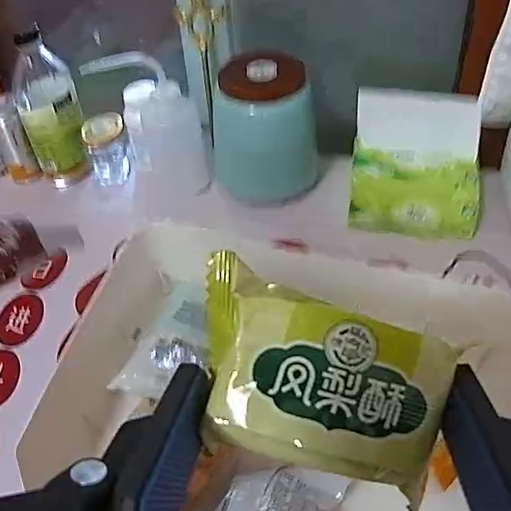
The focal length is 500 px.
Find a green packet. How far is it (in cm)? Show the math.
Pixel: (322, 387)
Edge pixels: (208, 343), (440, 421)
Size in the image = √((440 - 208)² + (421 - 343)²) = 245 px
Physical size ≈ 5.7 cm
Depth = focal length × physical size / size in the image = 500 × 5.7 / 245 = 11.6 cm
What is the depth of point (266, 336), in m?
0.112
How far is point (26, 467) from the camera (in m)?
0.264
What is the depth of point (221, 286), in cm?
12.1
